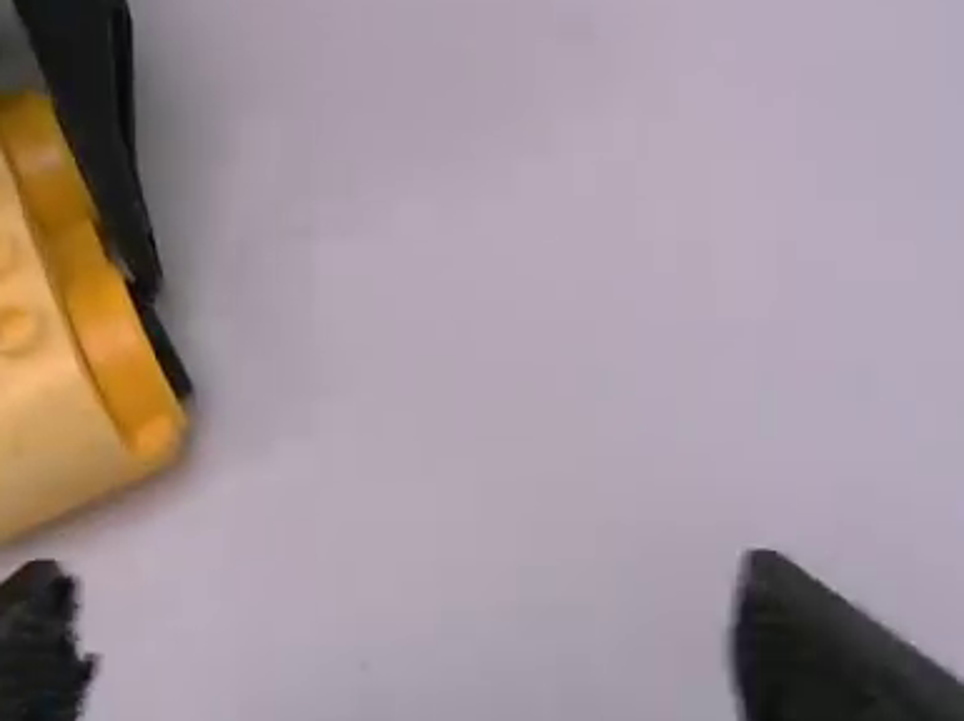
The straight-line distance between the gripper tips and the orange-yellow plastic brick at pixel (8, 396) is 0.107 m.
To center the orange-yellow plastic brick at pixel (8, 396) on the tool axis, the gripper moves 0.071 m to the left and 0.027 m down.
